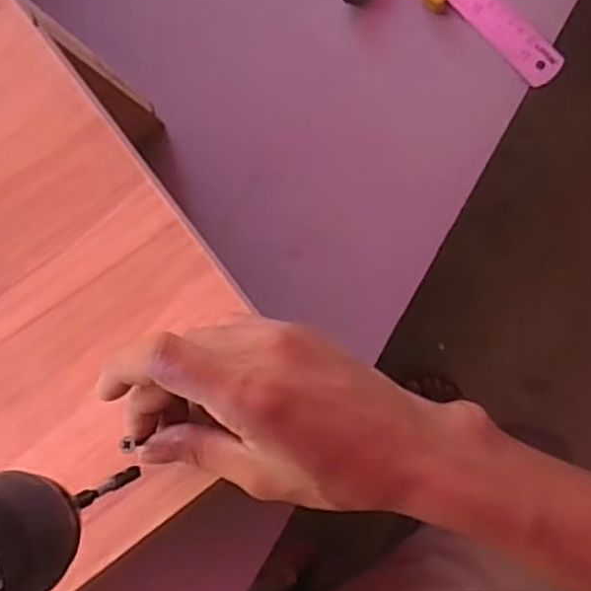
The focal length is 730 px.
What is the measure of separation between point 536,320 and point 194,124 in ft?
2.981

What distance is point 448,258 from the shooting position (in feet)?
4.344

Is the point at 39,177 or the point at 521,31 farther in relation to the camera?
the point at 521,31

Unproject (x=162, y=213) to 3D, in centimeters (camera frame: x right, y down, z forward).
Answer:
(-6.8, -4.2, 37.6)

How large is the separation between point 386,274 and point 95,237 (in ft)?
0.773

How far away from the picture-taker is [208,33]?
0.583 metres

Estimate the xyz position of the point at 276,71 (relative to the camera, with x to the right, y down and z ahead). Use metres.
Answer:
(-0.015, -0.177, 0.574)

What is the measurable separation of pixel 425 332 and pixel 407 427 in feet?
3.400

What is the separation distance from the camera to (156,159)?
580mm

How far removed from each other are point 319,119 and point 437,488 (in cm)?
34.0

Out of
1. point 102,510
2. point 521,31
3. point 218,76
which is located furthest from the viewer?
point 218,76

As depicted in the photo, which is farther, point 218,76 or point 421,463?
point 218,76

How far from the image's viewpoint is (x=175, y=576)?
570 millimetres

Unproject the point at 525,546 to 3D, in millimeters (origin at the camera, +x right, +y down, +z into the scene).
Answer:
(99, 108, 310)

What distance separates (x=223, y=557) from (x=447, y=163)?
0.347 metres

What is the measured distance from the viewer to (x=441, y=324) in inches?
52.52

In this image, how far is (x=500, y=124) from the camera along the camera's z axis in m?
0.524

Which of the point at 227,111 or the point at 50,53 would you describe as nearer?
the point at 50,53

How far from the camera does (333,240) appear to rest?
556mm

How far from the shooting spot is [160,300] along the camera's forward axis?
0.374m

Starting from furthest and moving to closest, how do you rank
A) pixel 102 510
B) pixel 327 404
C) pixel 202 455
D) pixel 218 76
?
pixel 218 76
pixel 102 510
pixel 202 455
pixel 327 404

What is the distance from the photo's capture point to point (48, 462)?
378 millimetres
